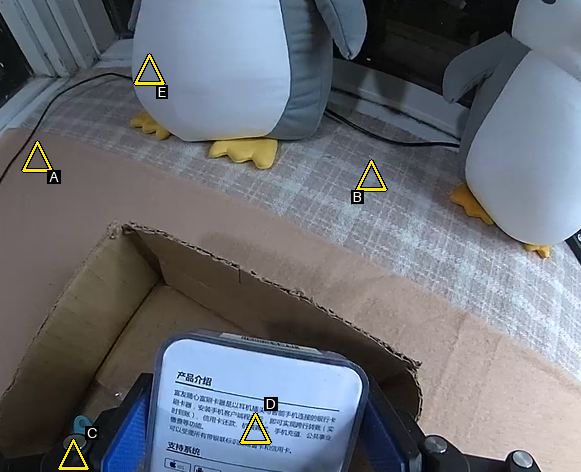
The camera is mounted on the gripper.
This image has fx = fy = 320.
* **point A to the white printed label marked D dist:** 38 cm
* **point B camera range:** 25 cm
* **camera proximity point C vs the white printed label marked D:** point C
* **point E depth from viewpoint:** 22 cm
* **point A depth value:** 29 cm
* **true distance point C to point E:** 26 cm
